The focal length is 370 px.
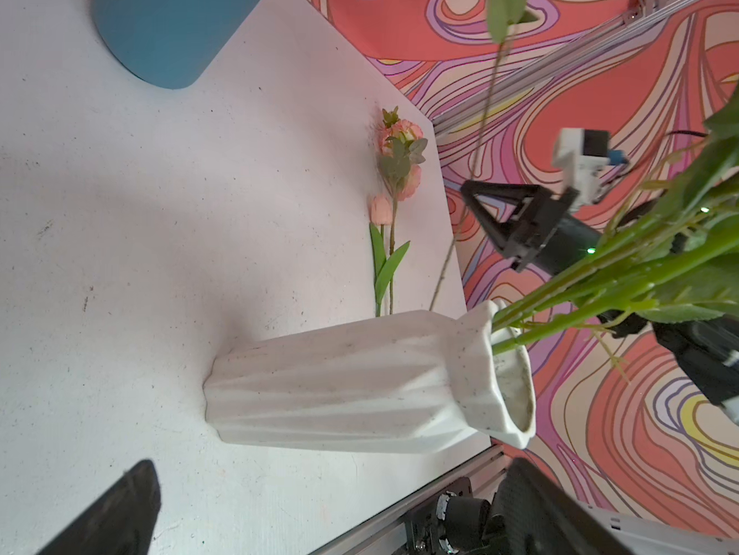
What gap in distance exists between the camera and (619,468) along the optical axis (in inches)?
27.51

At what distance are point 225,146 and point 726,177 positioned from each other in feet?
1.235

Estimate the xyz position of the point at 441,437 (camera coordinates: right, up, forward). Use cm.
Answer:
(3.7, -7.9, 20.3)

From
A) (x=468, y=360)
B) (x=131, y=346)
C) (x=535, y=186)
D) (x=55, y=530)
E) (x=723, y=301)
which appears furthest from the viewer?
(x=535, y=186)

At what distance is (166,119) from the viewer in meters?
0.327

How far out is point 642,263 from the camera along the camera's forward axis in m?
0.157

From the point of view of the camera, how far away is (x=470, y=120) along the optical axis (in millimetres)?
946

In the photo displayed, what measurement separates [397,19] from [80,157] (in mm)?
632

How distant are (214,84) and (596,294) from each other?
15.63 inches

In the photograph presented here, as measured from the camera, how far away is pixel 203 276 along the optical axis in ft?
1.061

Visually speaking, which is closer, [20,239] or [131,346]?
[20,239]

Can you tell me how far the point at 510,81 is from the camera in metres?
0.876

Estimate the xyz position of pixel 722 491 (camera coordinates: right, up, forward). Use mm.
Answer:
(529, -303, 629)

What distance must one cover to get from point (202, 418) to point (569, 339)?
27.36 inches

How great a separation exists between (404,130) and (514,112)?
0.386 meters

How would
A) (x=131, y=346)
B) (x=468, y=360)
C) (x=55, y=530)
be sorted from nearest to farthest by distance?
(x=468, y=360)
(x=55, y=530)
(x=131, y=346)

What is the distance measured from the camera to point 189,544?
0.872 feet

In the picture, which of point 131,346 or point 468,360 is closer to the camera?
point 468,360

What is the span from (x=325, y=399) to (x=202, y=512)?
15.6 centimetres

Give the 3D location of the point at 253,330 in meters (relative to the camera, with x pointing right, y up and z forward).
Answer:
(-0.115, -0.049, 0.357)

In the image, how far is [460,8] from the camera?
2.298ft

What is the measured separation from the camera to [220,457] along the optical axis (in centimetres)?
30.0

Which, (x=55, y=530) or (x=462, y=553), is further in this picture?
(x=462, y=553)
